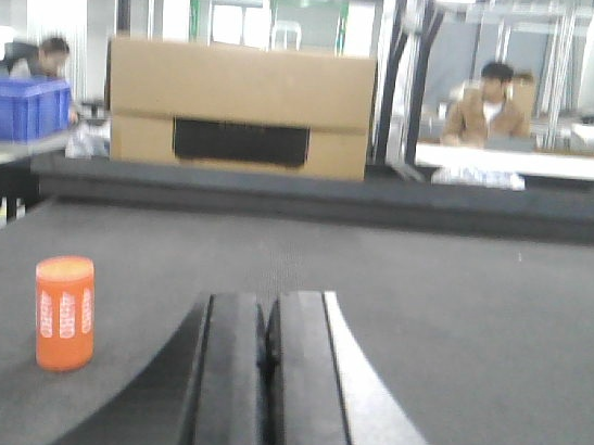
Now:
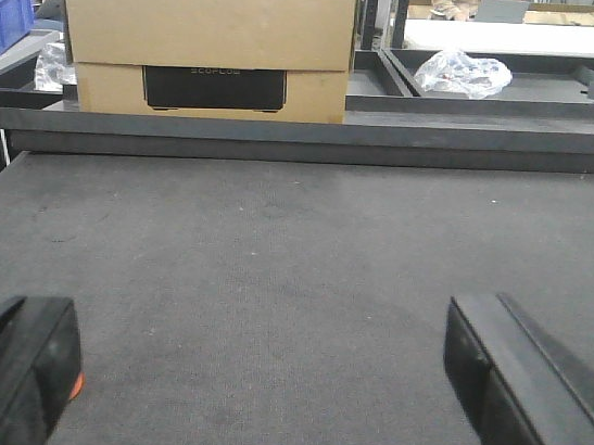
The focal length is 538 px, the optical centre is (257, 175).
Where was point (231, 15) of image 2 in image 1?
[260, 75]
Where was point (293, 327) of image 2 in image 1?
hidden
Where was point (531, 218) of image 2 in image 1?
[561, 272]
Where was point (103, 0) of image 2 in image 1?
[144, 56]
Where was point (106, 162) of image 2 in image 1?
[129, 209]
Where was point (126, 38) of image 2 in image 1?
[161, 92]
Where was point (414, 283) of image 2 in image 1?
[444, 308]
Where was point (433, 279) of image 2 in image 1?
[464, 307]
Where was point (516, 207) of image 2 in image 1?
[544, 263]
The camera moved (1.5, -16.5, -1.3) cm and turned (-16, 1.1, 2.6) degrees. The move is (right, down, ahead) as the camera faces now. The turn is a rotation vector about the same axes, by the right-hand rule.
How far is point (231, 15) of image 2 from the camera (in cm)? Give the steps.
Same point in image 1: (260, 75)
Lens distortion: small
Without the rotation = (260, 75) rotated by (16, -1.1, -2.6) degrees = (241, -93)
Disparity in y = -93 − 15 = -108 px
Pixels from centre = -93 − 175 = -268 px
Depth = (focal length × move down − pixels from centre × move ahead) / disparity = (538 × (-16.5) − (-268) × (-1.3)) / (-108) = (-8877 − 348.4) / (-108) = -9225.4 / (-108) = 85.4 cm
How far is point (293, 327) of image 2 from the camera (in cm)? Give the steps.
Same point in image 1: hidden, so can't triangulate
Depth by eye ≈ 57.5 cm
